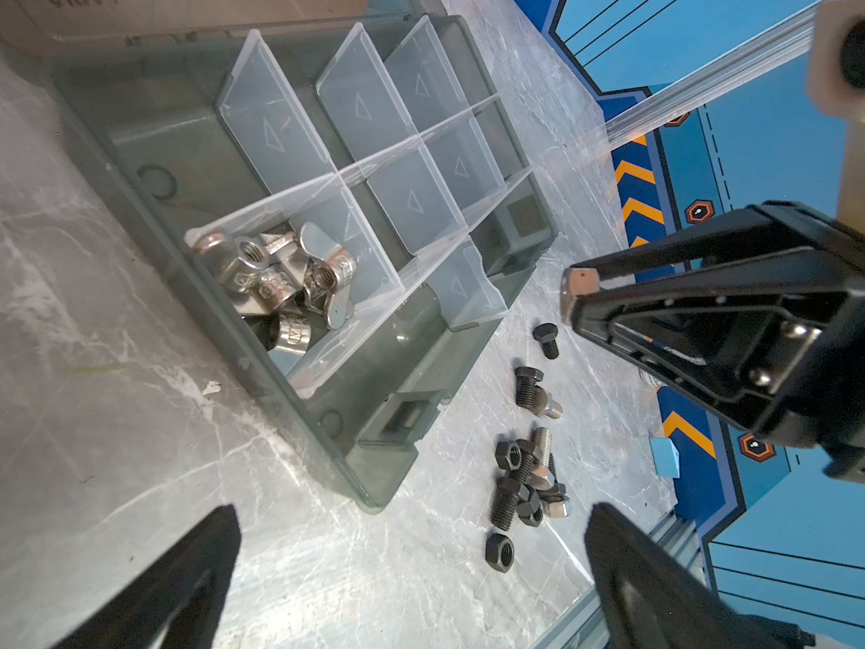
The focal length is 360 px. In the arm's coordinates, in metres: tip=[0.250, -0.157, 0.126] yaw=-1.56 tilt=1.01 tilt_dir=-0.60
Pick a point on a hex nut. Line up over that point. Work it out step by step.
Hex nut: at (498, 544)
Going straight down, the gripper lands at: (248, 488)
Gap right in the picture ≈ 0.182 m
Gap up in the picture ≈ -0.049 m
Picture right, in the arm's axes = (cos(yaw), sin(yaw)) = (cos(-1.56), sin(-1.56)) = (0.011, -1.000)
Picture up, in the arm's axes = (-sin(yaw), cos(yaw)) = (1.000, 0.011)
Move = gap right * picture right + gap up * picture up = 0.182 * (0.011, -1.000) + (-0.049) * (1.000, 0.011) = (-0.047, -0.183) m
Target = tip + move = (0.250, -0.157) + (-0.047, -0.183) = (0.203, -0.340) m
Length of the move = sqrt((-0.047)^2 + (-0.183)^2) = 0.189 m
Lined up before the move (within 0.02 m)? 0.189 >= 0.02, so no
